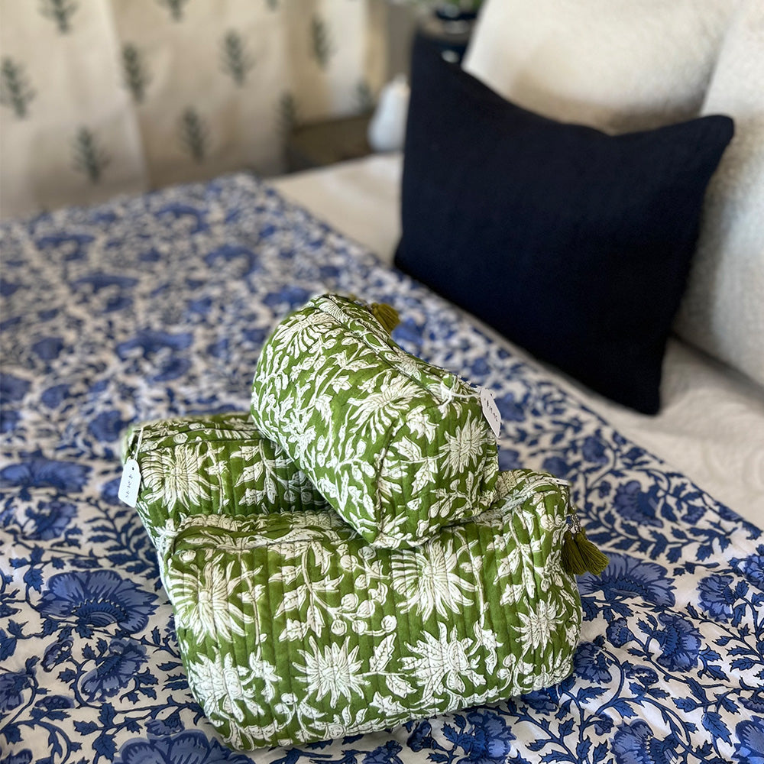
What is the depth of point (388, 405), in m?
0.61
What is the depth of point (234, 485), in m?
0.73
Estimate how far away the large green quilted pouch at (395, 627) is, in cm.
60.5
